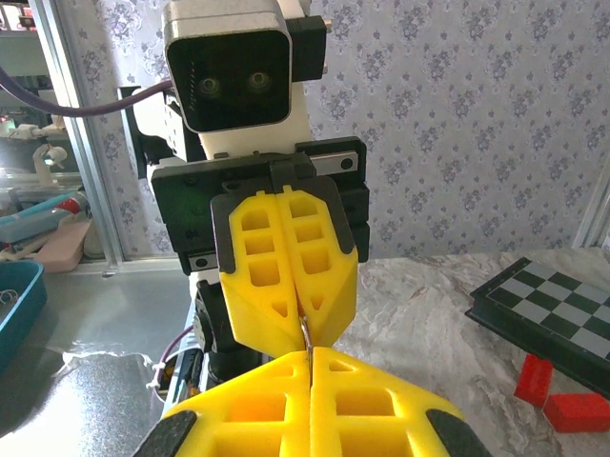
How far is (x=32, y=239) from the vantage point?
775 millimetres

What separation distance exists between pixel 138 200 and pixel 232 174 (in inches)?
24.05

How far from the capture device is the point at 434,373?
1.625 feet

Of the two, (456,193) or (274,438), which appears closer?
(274,438)

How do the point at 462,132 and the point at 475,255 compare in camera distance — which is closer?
the point at 462,132

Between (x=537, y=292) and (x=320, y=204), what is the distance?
0.574 m

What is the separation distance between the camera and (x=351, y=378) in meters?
0.075

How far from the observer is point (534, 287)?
1.955 feet

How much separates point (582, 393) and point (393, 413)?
1.806 ft

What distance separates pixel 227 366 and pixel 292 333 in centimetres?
35.2

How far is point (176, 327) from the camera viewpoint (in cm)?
57.2

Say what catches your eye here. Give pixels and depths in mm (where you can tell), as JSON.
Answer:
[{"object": "red blocks", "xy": [562, 399], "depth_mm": 425}, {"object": "keyring", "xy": [305, 333]}, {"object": "chessboard", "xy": [554, 305], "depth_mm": 558}]

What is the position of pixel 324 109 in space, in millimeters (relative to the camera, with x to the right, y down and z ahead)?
(32, -213, 659)

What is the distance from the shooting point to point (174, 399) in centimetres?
46.3

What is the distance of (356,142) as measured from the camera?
0.185 meters

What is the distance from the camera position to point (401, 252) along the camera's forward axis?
32.17 inches

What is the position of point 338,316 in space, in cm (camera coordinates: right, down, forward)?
(1.1, 3.0, 12.9)

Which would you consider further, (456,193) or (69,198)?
(69,198)
